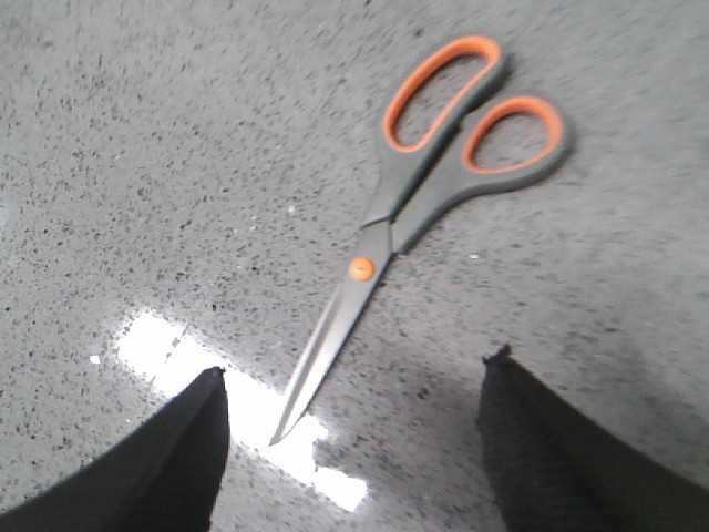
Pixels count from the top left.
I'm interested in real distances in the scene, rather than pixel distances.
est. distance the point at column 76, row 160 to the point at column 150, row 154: 3.8 cm.
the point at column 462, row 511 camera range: 20.9 cm.
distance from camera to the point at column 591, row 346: 21.7 cm.
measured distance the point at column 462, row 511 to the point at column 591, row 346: 8.2 cm.
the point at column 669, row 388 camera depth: 20.9 cm.
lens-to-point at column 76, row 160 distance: 27.0 cm.
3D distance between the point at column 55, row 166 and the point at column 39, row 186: 1.2 cm.
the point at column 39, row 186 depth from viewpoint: 26.9 cm.
